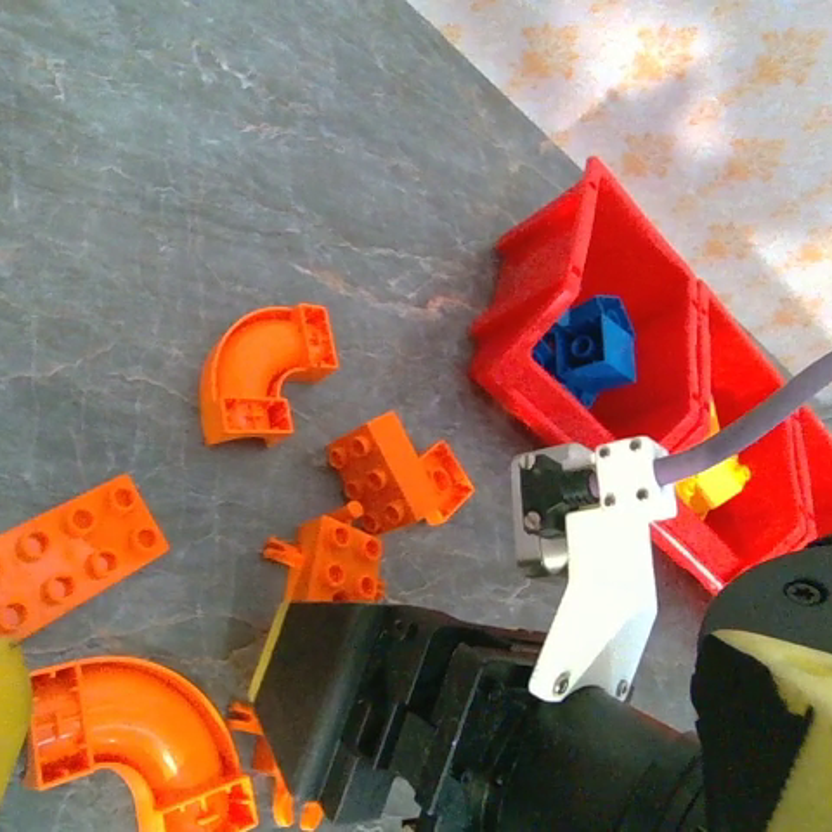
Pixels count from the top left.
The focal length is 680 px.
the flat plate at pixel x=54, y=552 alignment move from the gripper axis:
97 mm to the left, then 62 mm down
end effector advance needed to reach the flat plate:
107 mm
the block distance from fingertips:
202 mm
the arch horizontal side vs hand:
Left
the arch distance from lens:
294 mm
